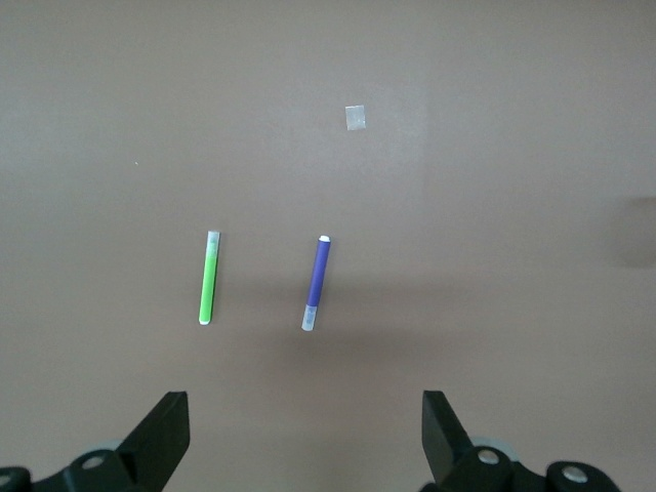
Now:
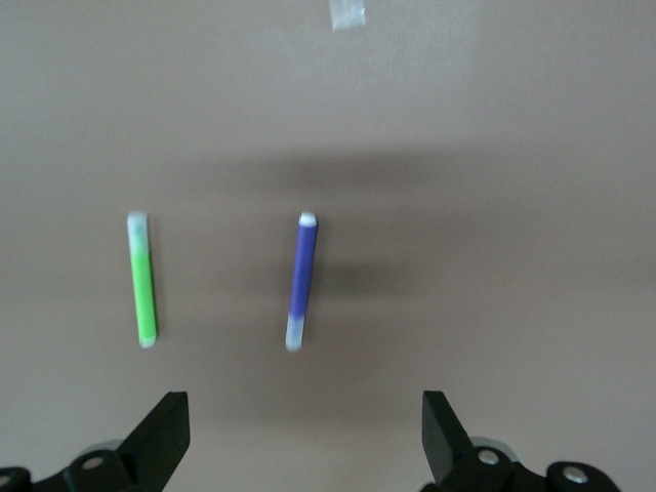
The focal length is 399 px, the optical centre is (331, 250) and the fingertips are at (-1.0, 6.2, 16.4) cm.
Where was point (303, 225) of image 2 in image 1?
[321, 240]
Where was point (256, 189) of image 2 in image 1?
[294, 220]
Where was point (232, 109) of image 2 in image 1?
[283, 170]
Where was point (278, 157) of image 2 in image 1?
[309, 201]
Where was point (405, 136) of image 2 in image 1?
[386, 191]
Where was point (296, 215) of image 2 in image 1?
[318, 238]
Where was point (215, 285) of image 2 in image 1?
[259, 284]
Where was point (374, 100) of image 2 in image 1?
[369, 169]
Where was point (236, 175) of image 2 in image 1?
[282, 211]
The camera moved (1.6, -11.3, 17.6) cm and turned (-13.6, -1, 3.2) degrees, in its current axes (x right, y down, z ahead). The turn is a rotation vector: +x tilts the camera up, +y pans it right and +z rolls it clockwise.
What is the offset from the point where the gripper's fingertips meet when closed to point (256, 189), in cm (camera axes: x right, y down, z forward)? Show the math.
Same point in image 1: (294, 220)
Lens distortion: small
Without the rotation = (294, 220) rotated by (13.6, 1, -3.2) degrees = (295, 123)
Shift in y = 123 - 189 = -66 px
Pixels from centre = 123 - 250 = -127 px
Depth = (focal length * move down - pixels from centre * move ahead) / shift = (399 * (-11.3) - (-127) * 17.6) / (-66) = (-4508.7 - (-2235.2)) / (-66) = -2273.5 / (-66) = 34.4 cm
Right of the camera = (x - centre x) * depth / focal length = (256 - 331) * 34.4 / 399 = -6.5 cm
Down from the camera = (y - centre y) * depth / focal length = (189 - 250) * 34.4 / 399 = -5.3 cm
Offset = (right, down, depth) - fingertips = (-6.5, -5.3, 34.4) - (-1.0, 6.2, 16.4) = (-5.5, -11.5, 18.0) cm
Would closing now pinch that exact spot? no
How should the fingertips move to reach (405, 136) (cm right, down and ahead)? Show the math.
Same point in image 1: (386, 191)
Lens distortion: small
Without the rotation = (386, 191) rotated by (13.6, 1, -3.2) degrees = (391, 85)
Shift in y = 85 - 136 = -51 px
Pixels from centre = 85 - 250 = -165 px
Depth = (focal length * move down - pixels from centre * move ahead) / shift = (399 * (-11.3) - (-165) * 17.6) / (-51) = (-4508.7 - (-2904)) / (-51) = -1604.7 / (-51) = 31.5 cm
Right of the camera = (x - centre x) * depth / focal length = (405 - 331) * 31.5 / 399 = 5.8 cm
Down from the camera = (y - centre y) * depth / focal length = (136 - 250) * 31.5 / 399 = -9.0 cm
Offset = (right, down, depth) - fingertips = (5.8, -9.0, 31.5) - (-1.0, 6.2, 16.4) = (6.8, -15.2, 15.1) cm
Would closing now pinch that exact spot? no
